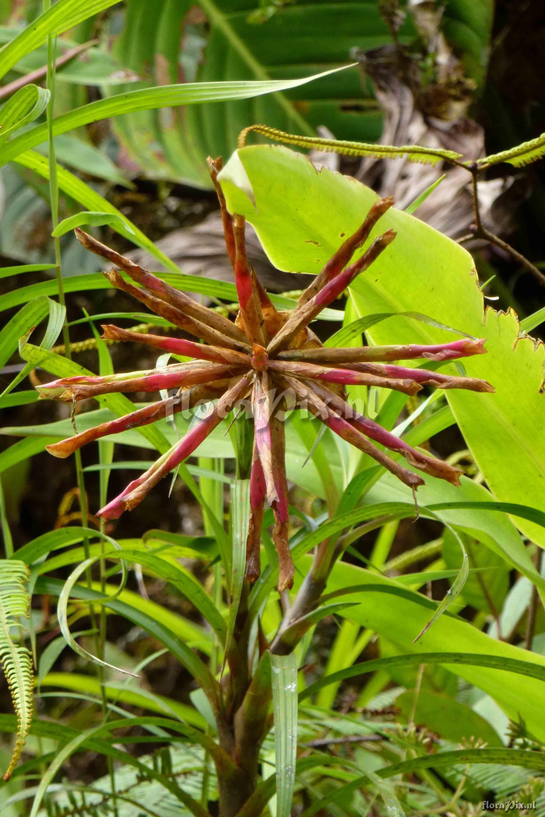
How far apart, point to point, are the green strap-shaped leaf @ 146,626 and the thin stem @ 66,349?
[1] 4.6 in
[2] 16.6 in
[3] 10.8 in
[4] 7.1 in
[4]
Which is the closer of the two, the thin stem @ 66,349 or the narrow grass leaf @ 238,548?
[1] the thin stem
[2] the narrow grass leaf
[2]
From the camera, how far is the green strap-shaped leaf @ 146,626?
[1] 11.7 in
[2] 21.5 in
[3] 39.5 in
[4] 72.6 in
[2]
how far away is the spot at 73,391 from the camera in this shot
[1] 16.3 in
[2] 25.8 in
[1]
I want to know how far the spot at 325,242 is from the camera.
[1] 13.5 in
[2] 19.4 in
[2]
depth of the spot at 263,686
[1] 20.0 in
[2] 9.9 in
[1]
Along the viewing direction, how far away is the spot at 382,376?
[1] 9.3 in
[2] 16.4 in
[2]
